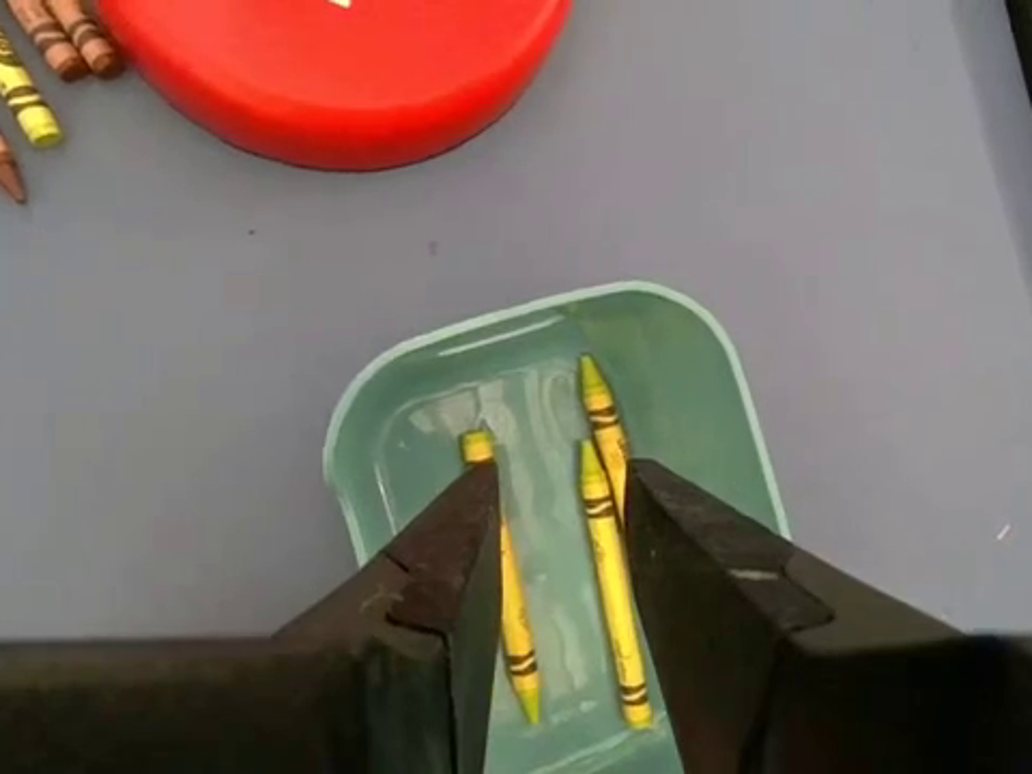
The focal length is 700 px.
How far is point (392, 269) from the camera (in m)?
0.214
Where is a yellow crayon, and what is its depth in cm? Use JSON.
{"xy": [611, 572], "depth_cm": 21.6}
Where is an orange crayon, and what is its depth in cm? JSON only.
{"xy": [87, 33], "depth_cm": 19.1}
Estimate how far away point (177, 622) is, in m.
0.197
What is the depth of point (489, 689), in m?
0.089
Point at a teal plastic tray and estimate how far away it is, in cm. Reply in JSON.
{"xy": [482, 373], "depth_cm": 21.4}
